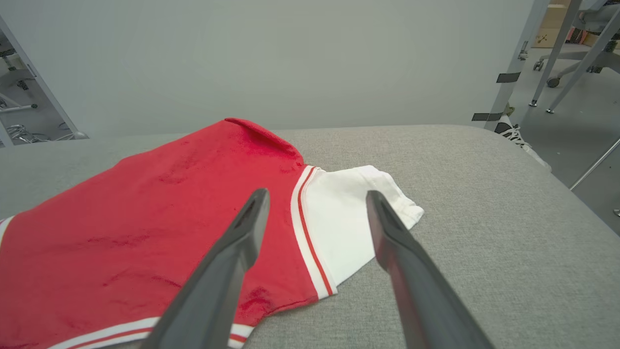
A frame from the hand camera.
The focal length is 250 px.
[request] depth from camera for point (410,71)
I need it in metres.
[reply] 0.522 m
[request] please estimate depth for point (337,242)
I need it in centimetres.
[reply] 21.9 cm
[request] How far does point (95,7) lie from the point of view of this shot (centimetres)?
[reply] 49.8 cm
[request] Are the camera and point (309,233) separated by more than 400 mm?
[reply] no
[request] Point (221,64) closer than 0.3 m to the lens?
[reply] no
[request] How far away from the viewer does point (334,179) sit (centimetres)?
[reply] 27.1 cm
